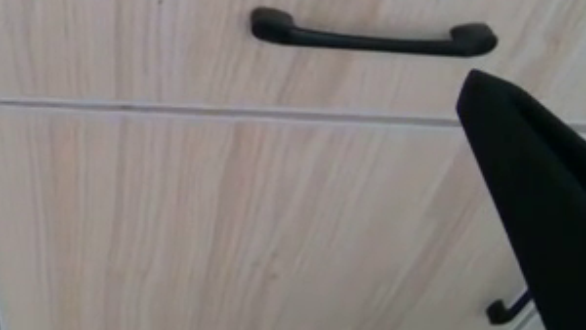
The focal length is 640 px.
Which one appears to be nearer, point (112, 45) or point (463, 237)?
point (112, 45)

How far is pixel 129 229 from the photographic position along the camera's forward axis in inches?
16.78

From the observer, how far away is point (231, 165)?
39.0 centimetres

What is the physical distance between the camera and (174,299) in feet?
1.646

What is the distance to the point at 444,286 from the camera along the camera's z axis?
1.733ft

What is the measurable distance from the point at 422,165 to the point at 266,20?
6.21 inches

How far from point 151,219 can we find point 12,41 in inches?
6.34

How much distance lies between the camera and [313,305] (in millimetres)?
529

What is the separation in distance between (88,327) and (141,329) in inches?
1.68

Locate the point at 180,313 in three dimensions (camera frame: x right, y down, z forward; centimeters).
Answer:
(-8.9, 11.7, 51.6)

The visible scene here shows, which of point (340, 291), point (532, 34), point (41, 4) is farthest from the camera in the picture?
point (340, 291)

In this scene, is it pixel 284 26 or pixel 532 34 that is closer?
pixel 284 26

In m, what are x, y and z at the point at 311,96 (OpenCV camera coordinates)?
(0.009, -0.037, 0.357)

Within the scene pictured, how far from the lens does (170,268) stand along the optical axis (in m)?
0.467

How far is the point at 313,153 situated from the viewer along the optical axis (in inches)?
15.42

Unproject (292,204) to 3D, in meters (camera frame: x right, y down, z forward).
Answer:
(-0.002, 0.025, 0.426)

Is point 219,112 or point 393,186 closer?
point 219,112

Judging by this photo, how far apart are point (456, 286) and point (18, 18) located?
0.381 m

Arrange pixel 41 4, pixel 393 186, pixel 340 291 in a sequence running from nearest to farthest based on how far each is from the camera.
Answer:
pixel 41 4, pixel 393 186, pixel 340 291

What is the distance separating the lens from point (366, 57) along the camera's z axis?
0.341 metres

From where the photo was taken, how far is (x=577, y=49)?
1.182 feet

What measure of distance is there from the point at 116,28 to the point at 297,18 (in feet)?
0.289

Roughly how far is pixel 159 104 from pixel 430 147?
0.530ft
